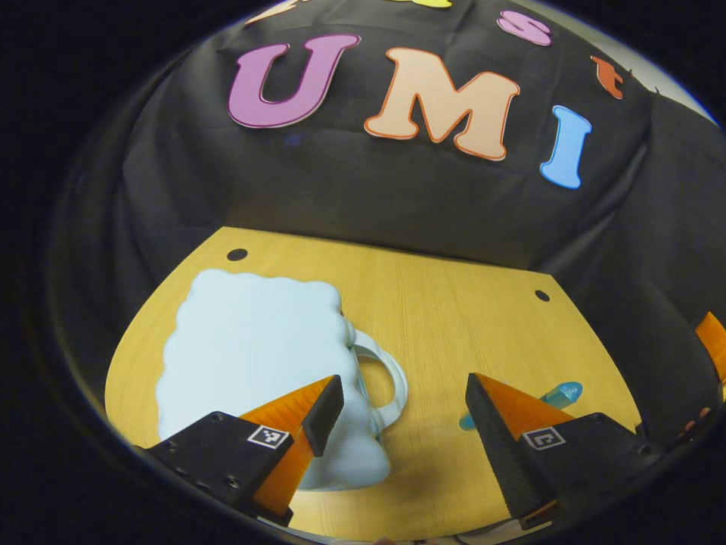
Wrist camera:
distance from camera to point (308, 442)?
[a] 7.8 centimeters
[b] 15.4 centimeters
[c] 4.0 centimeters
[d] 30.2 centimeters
[a]
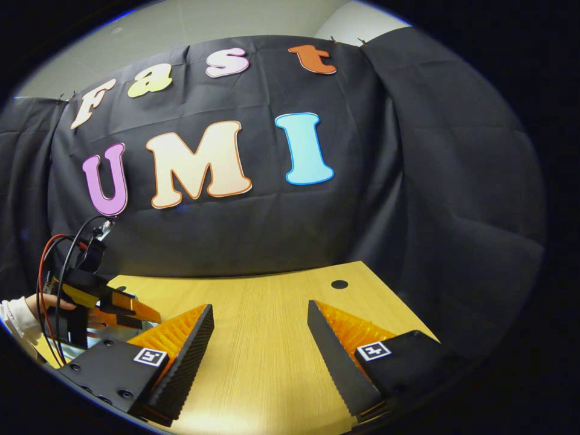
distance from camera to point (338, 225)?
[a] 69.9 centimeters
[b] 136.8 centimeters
[a]
